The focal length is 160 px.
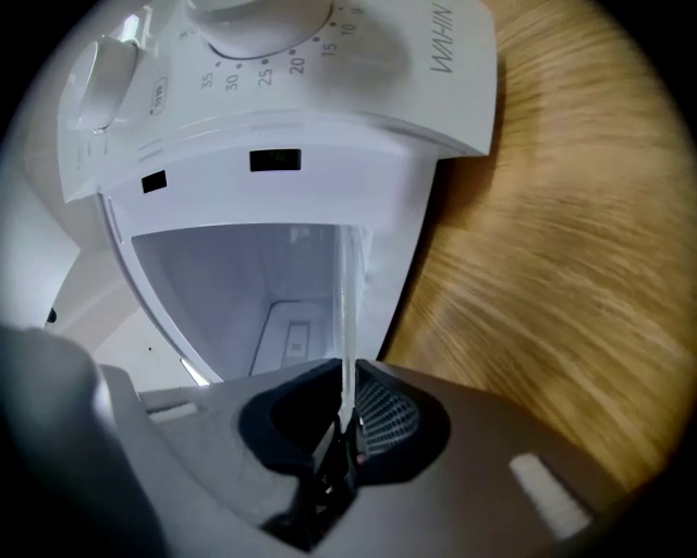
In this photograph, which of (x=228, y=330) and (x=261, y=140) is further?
(x=228, y=330)

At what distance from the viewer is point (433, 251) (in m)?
0.096

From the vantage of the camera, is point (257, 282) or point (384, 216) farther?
point (257, 282)

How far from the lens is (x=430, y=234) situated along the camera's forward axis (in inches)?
3.84

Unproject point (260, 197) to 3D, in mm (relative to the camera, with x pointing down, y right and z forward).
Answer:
(-36, -39, 63)

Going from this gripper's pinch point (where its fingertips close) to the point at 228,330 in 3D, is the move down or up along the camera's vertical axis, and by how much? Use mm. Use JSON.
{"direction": "down", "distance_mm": 29}

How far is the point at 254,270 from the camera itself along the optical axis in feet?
1.089

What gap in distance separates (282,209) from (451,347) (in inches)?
4.36

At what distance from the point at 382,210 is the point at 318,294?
371 millimetres

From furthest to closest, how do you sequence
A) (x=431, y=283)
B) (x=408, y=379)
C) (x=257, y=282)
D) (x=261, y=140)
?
1. (x=257, y=282)
2. (x=431, y=283)
3. (x=408, y=379)
4. (x=261, y=140)

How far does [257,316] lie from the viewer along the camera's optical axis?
34.7 cm

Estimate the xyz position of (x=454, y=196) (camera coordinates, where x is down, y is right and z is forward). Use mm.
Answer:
(-44, 58, 74)

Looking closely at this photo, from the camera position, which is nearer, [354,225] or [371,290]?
[354,225]

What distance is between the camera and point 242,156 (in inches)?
2.01

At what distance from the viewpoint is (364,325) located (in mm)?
128

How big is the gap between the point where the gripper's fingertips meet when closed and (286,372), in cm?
3.9

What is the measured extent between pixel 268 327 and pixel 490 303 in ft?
1.314

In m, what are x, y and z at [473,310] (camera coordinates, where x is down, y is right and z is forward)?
(0.015, 0.059, 0.066)

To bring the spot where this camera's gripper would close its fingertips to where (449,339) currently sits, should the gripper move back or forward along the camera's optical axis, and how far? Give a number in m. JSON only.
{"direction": "back", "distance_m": 0.027}

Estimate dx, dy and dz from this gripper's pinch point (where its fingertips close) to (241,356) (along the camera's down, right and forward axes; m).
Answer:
(0.087, -0.183, 0.138)

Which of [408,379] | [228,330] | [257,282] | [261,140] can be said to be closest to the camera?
[261,140]

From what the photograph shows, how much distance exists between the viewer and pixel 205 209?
0.061 metres

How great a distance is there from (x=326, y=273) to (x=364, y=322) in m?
0.281

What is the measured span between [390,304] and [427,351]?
0.041 m

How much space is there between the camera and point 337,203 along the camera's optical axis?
0.228ft

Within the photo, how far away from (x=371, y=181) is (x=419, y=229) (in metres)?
0.036

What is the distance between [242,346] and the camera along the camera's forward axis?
10.15 inches
